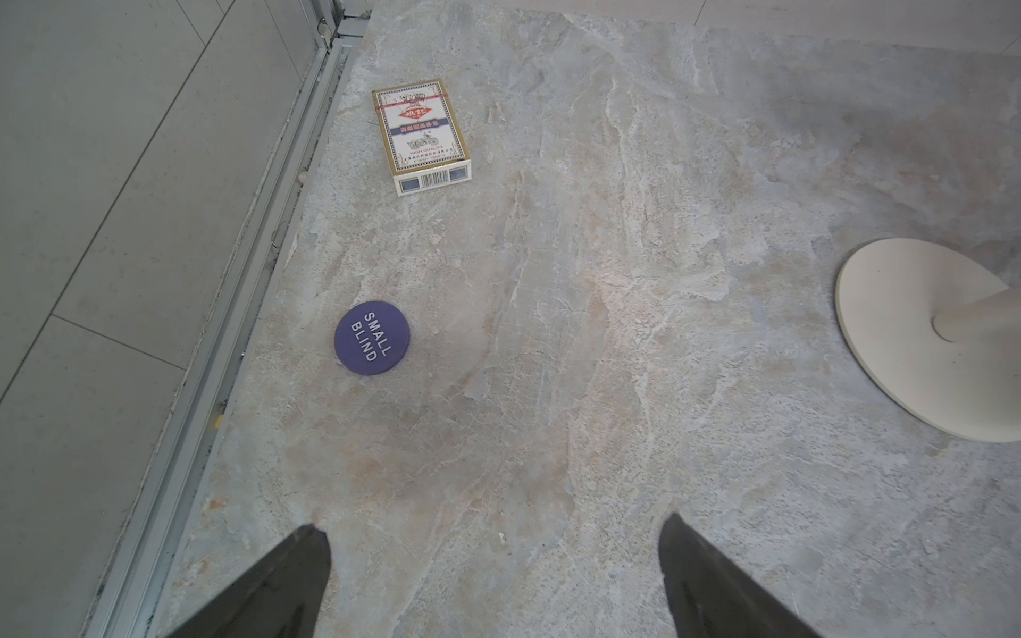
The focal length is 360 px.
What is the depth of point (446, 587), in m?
0.181
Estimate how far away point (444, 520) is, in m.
0.192
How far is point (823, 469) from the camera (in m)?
0.207
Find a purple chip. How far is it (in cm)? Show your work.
Position in the image: (374, 333)
Edges: (346, 312), (396, 362)
Size in the image = √((396 - 346)² + (362 - 312)²) = 71 px
True size ≈ 4.7 cm
Distance = focal length · true size / size in the image = 360 · 4.7 / 71 = 23.8 cm
